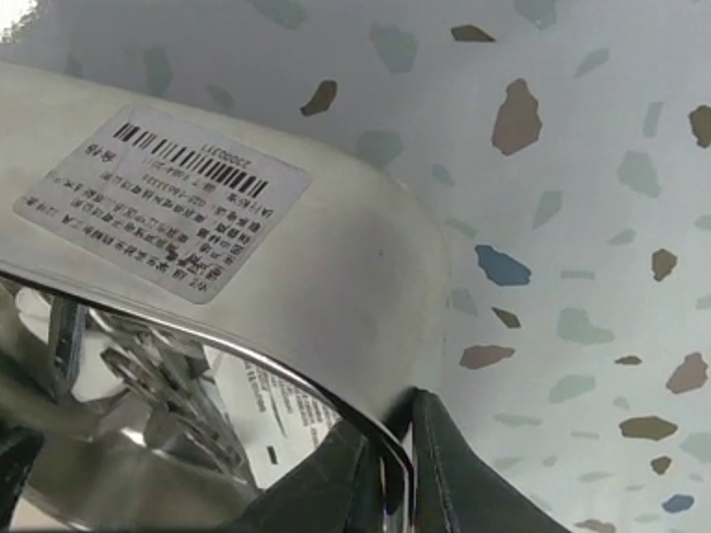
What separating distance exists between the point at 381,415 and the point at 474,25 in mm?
105

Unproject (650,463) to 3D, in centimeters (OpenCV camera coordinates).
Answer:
(12.2, 8.1, 28.8)

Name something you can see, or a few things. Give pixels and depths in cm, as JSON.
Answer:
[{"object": "speckled tabletop", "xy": [687, 143], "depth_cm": 19.1}, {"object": "tray wall", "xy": [353, 273], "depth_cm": 13.4}, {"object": "barcode sticker", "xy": [162, 199], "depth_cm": 13.4}]

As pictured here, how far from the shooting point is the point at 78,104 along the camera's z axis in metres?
0.149

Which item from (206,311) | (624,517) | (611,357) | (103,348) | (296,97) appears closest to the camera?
(206,311)

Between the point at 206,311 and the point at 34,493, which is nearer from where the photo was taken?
the point at 206,311

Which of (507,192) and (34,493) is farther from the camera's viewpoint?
(34,493)

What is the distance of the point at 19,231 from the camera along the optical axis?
12.6 cm

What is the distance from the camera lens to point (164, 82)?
0.211 metres

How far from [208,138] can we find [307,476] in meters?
0.075

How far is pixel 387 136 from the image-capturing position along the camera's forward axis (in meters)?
0.209

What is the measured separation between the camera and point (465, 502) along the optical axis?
3.41 inches

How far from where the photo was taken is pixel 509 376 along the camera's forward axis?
26.7 cm

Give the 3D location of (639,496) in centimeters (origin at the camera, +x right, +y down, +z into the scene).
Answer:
(12.4, 10.1, 30.6)

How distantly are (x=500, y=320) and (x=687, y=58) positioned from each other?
0.105 meters

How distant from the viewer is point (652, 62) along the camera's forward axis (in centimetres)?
17.9

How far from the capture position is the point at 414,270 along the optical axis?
0.477 feet

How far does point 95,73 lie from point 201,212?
103mm
